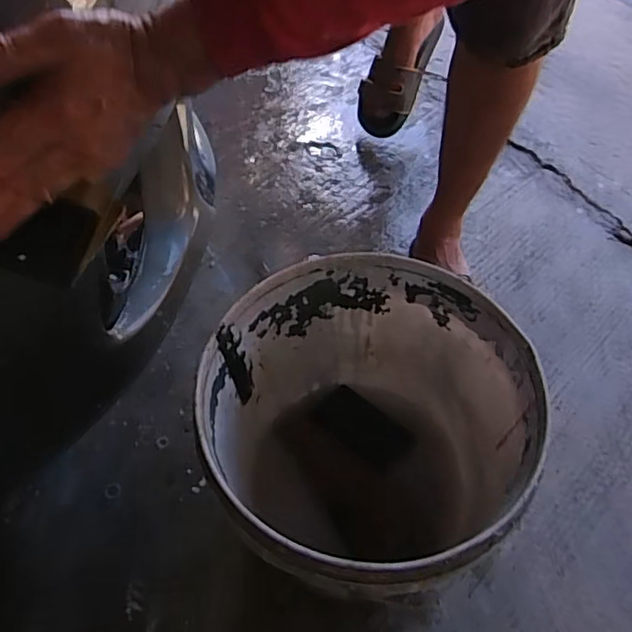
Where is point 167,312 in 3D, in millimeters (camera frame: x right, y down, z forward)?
(-163, -4, 619)

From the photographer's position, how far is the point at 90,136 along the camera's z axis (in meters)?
0.35

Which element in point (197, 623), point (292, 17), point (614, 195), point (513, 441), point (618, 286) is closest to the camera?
point (292, 17)

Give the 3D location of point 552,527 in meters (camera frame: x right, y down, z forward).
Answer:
(0.303, 0.272, 0.726)

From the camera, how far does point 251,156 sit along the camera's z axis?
1110mm

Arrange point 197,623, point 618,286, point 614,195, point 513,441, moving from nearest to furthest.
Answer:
point 513,441
point 197,623
point 618,286
point 614,195

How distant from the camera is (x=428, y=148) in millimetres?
1113

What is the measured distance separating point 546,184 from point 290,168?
48.3cm

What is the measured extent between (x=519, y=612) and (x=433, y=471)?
19.0cm

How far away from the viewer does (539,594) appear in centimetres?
68.7

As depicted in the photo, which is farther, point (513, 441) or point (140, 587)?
point (140, 587)

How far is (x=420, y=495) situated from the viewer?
683mm

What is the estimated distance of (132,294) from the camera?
1.974 feet

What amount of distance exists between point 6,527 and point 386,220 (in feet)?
2.41

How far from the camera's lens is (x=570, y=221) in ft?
3.33

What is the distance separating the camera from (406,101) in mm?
1071

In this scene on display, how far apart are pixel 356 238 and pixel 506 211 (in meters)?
0.28

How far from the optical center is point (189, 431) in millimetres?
804

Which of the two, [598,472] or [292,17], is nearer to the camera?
[292,17]

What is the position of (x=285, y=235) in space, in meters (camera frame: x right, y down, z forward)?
(-0.054, -0.142, 1.003)

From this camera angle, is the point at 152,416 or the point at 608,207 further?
the point at 608,207

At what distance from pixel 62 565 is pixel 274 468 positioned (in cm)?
28.8

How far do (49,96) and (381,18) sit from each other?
20.4 cm
